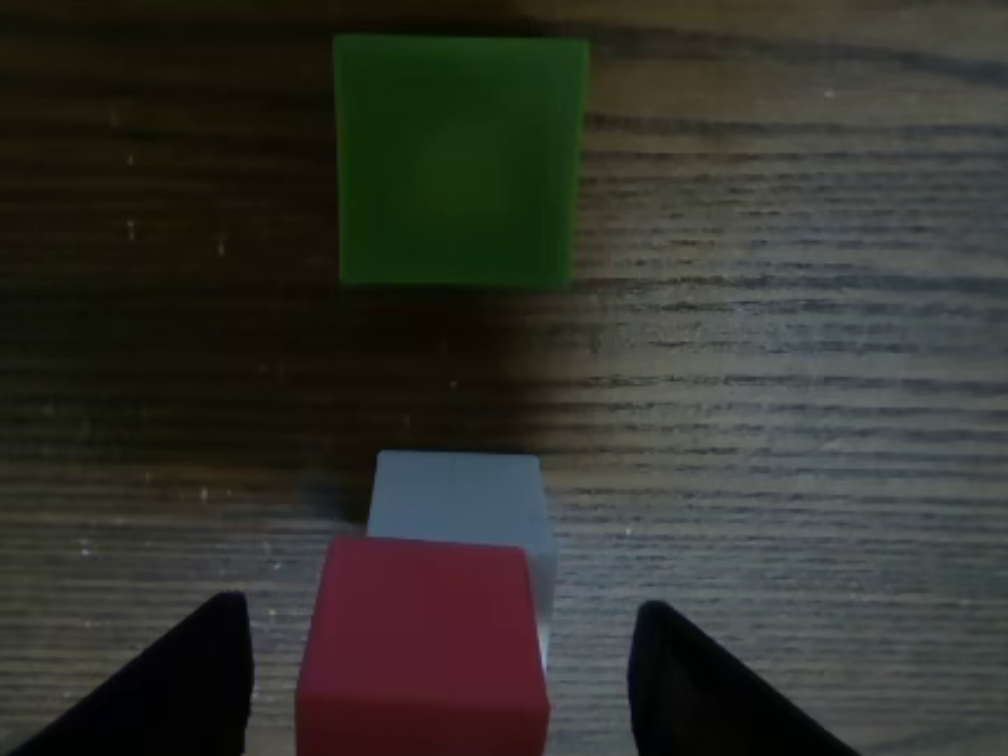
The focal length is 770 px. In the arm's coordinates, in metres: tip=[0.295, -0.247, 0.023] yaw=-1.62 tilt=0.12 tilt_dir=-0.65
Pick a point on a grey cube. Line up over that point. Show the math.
Grey cube: pixel (465, 505)
Where the gripper would land: (432, 646)
Error right in the picture ≈ 0.006 m
Error up in the picture ≈ 0.009 m
Picture right, in the arm's axes = (cos(yaw), sin(yaw)) = (cos(-1.62), sin(-1.62)) = (-0.049, -0.999)
Picture up, in the arm's axes = (-sin(yaw), cos(yaw)) = (0.999, -0.049)
Move = error right × picture right + error up × picture up = 0.006 × (-0.049, -0.999) + 0.009 × (0.999, -0.049) = (0.009, -0.006) m
Goal = tip + move = (0.295, -0.247) + (0.009, -0.006) = (0.304, -0.253) m
Distance to move = √(0.009² + (-0.006)²) = 0.011 m
Lined up before the move (within 0.02 m)? 0.011 < 0.02, so yes
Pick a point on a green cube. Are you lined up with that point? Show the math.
Green cube: pixel (460, 156)
Where the gripper would land: (432, 646)
Error right in the picture ≈ 0.004 m
Error up in the picture ≈ 0.059 m
Picture right, in the arm's axes = (cos(yaw), sin(yaw)) = (cos(-1.62), sin(-1.62)) = (-0.049, -0.999)
Picture up, in the arm's axes = (-sin(yaw), cos(yaw)) = (0.999, -0.049)
Move = error right × picture right + error up × picture up = 0.004 × (-0.049, -0.999) + 0.059 × (0.999, -0.049) = (0.059, -0.007) m
Goal = tip + move = (0.295, -0.247) + (0.059, -0.007) = (0.354, -0.254) m
Distance to move = √(0.059² + (-0.007)²) = 0.059 m
Lined up (within 0.02 m)? 0.059 ≥ 0.02, so no
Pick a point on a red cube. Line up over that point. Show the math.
Red cube: pixel (418, 660)
Where the gripper would land: (432, 646)
Error right in the picture ≈ -0.001 m
Error up in the picture ≈ 0.011 m
Picture right, in the arm's axes = (cos(yaw), sin(yaw)) = (cos(-1.62), sin(-1.62)) = (-0.049, -0.999)
Picture up, in the arm's axes = (-sin(yaw), cos(yaw)) = (0.999, -0.049)
Move = error right × picture right + error up × picture up = -0.001 × (-0.049, -0.999) + 0.011 × (0.999, -0.049) = (0.011, 0.000) m
Goal = tip + move = (0.295, -0.247) + (0.011, 0.000) = (0.306, -0.247) m
Distance to move = √(0.011² + 0.000²) = 0.011 m
Lined up before the move (within 0.02 m)? 0.011 < 0.02, so yes
